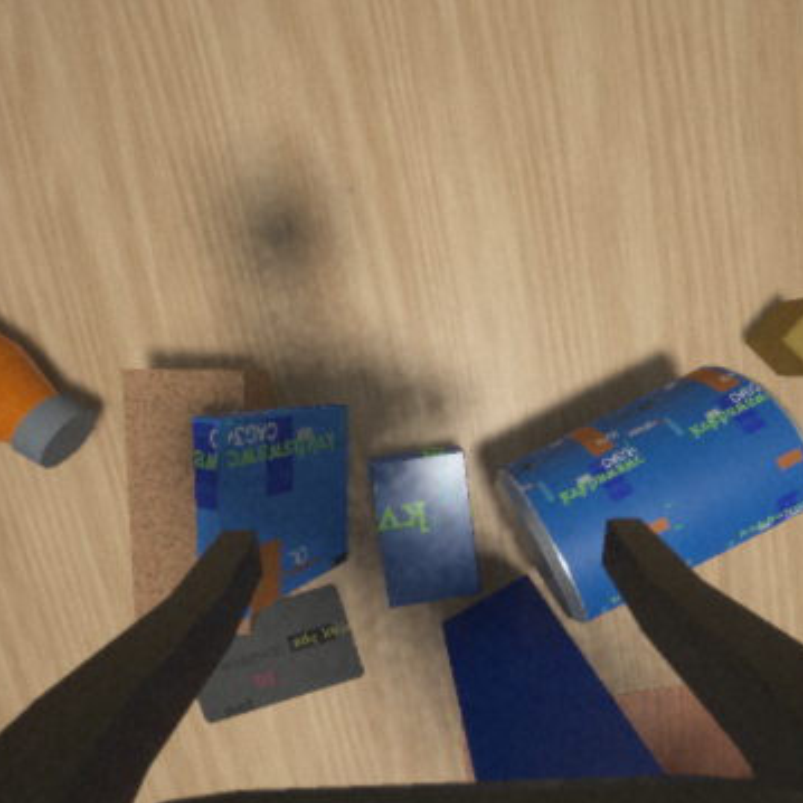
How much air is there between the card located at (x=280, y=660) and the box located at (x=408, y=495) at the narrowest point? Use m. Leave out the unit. 0.025
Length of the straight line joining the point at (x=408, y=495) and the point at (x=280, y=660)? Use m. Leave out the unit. 0.114
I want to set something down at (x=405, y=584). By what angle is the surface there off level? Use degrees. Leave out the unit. 0
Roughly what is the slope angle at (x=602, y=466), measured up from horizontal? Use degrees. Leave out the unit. 50
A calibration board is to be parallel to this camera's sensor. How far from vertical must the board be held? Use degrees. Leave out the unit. 86
